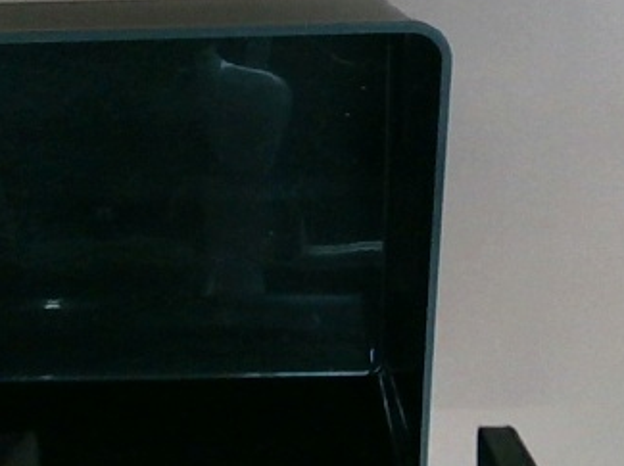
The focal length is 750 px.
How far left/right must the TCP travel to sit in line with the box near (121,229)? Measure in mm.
left: 89

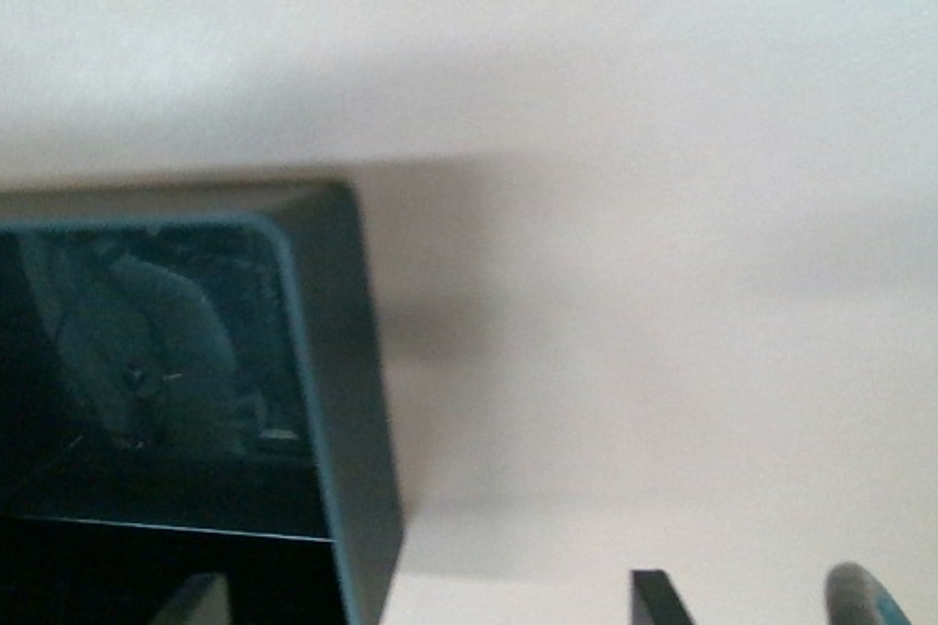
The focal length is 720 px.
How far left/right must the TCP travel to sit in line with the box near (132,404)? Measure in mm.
left: 182

